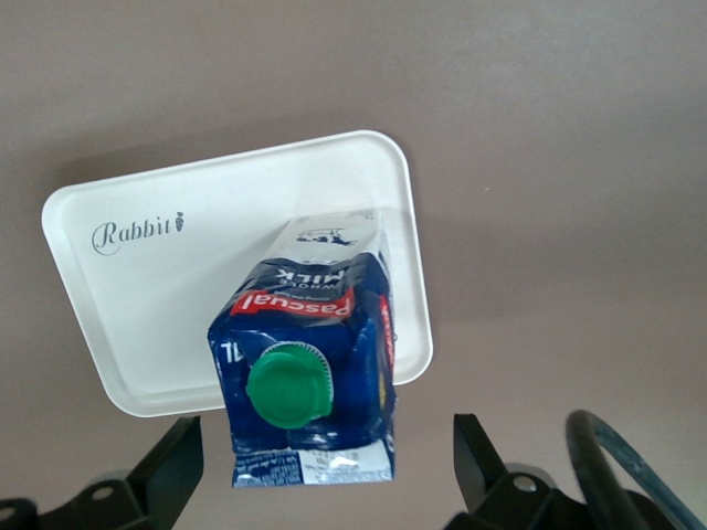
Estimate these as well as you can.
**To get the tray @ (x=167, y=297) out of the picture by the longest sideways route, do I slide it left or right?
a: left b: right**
b

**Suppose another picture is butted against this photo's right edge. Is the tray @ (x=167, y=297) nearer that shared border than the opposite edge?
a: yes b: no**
b

